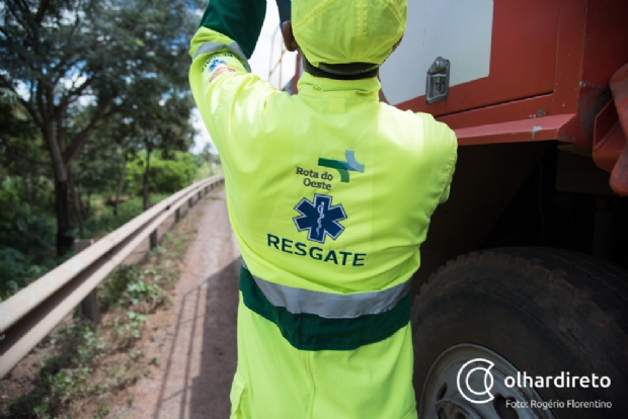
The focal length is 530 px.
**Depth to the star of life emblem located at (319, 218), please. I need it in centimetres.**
Its depth is about 114.7 centimetres.

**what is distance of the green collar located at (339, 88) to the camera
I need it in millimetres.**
1146 millimetres.

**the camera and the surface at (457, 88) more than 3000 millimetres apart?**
No.

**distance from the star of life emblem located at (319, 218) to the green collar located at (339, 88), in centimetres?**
28.3 centimetres

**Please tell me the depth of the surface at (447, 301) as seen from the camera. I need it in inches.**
Approximately 60.5 inches.

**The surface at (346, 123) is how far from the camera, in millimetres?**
Looks like 1120 millimetres.

